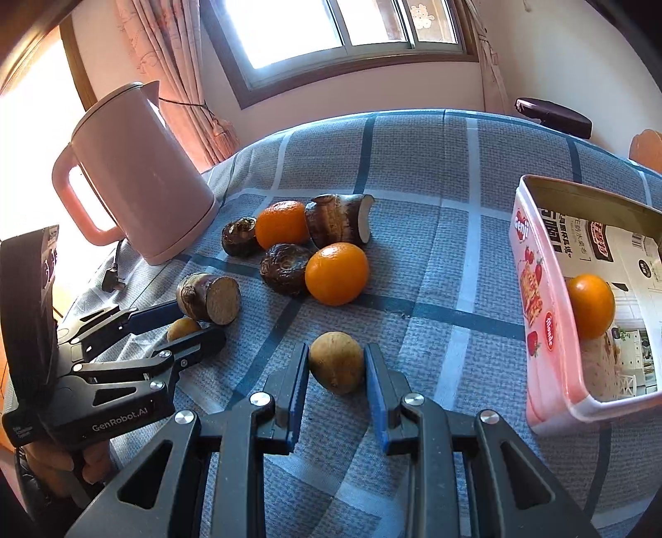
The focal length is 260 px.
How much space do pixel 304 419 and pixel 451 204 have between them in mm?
188

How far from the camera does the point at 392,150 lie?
0.214 meters

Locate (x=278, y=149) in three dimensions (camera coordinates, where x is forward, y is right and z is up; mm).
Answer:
(271, -66, 164)

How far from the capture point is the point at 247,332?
0.164 metres

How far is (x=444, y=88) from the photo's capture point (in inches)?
46.69

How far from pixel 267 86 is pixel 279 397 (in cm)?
112.8

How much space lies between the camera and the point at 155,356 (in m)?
0.116

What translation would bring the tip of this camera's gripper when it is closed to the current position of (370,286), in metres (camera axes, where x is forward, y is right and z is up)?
(0.031, 0.022, 0.036)

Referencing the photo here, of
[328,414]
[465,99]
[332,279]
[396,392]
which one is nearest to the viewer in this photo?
[396,392]

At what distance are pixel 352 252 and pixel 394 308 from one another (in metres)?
0.041

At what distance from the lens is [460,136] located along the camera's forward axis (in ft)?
0.595

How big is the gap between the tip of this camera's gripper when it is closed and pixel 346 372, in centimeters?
2.2

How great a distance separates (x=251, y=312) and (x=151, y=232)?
0.202m

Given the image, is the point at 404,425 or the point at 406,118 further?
the point at 406,118

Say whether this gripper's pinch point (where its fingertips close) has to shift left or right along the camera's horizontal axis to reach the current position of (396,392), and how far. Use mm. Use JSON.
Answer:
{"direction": "right", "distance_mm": 22}

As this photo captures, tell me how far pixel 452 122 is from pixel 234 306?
0.249m

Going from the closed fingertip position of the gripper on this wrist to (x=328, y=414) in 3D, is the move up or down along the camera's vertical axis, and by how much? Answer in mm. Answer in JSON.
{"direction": "down", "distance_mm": 27}

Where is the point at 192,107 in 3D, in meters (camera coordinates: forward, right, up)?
(0.612, -0.484, 0.611)

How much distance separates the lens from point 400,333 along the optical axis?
133mm

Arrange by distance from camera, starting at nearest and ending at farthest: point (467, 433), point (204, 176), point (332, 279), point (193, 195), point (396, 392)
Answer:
point (467, 433)
point (396, 392)
point (332, 279)
point (193, 195)
point (204, 176)

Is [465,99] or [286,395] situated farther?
[465,99]

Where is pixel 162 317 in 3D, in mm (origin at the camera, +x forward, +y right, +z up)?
(172, -139, -26)

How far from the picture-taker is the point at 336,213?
165mm

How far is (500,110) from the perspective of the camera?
4.485ft

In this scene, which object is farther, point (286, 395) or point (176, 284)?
point (176, 284)

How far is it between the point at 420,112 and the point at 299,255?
19.5 cm

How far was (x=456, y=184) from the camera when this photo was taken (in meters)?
0.189
